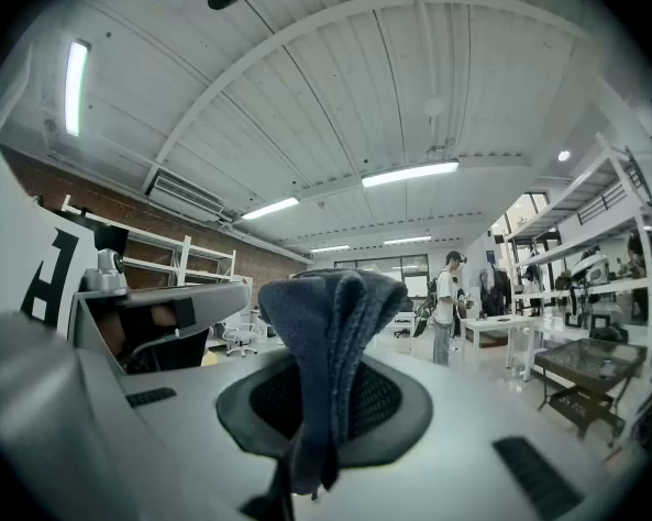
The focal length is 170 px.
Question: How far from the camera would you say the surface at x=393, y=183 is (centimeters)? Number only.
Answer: 244.2

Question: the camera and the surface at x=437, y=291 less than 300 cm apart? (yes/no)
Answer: Yes

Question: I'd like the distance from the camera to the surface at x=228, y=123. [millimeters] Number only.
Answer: 1396

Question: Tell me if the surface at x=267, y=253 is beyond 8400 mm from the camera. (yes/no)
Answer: No

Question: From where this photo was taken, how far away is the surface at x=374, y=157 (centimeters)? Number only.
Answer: 196.1

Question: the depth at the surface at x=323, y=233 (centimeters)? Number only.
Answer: 463.8

